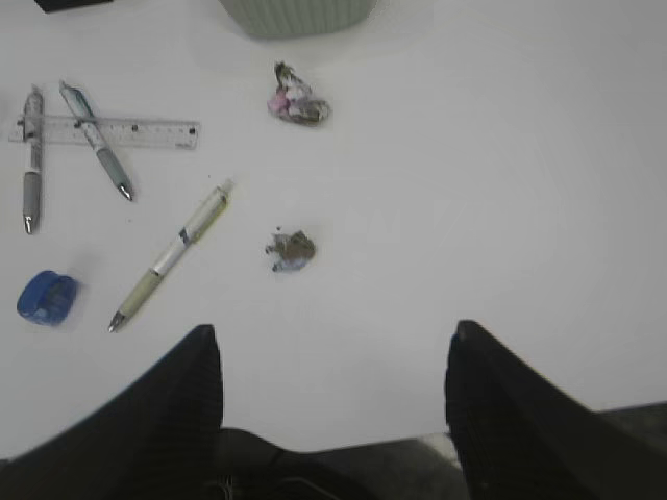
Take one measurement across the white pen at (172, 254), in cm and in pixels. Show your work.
Real size ≈ 15.1 cm
Edge pixels: (110, 332), (231, 182)
Apparent size = √((231 − 110)² + (332 − 182)²) = 193 px
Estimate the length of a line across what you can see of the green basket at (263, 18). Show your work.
Real size ≈ 11.4 cm
Edge pixels: (235, 18), (363, 18)
Apparent size = 363 − 235 = 128 px
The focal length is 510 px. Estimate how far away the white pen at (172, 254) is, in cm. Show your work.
Distance = focal length × real size / apparent size = 510 × 15.1 / 193 = 39.9 cm
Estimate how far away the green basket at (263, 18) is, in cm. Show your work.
Distance = focal length × real size / apparent size = 510 × 11.4 / 128 = 45.4 cm
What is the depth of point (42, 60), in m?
0.497
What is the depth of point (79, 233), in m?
0.433
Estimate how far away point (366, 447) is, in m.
0.369
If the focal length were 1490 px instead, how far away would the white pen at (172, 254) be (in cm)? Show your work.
Distance = focal length × real size / apparent size = 1490 × 15.1 / 193 = 116.6 cm
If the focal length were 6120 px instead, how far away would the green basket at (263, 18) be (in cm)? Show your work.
Distance = focal length × real size / apparent size = 6120 × 11.4 / 128 = 545.1 cm
